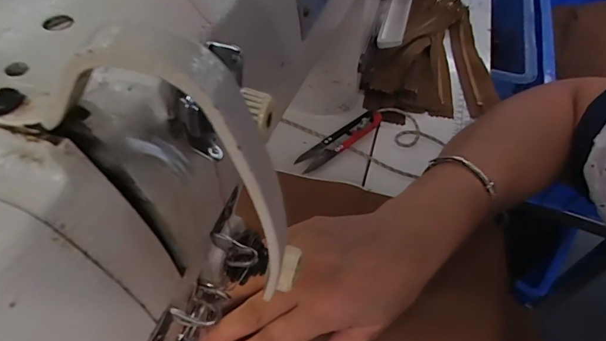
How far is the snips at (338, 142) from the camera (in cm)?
38.8
